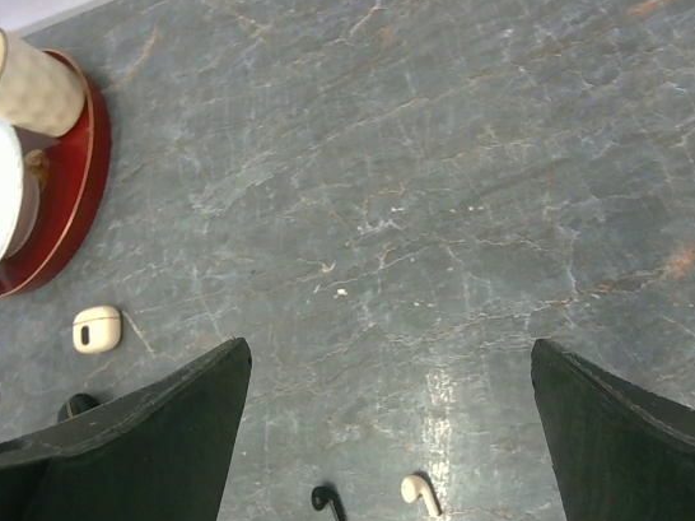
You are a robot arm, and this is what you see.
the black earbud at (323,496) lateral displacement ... left by 5.0 cm
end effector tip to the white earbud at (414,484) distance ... 21.2 cm
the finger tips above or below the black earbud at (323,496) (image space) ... above
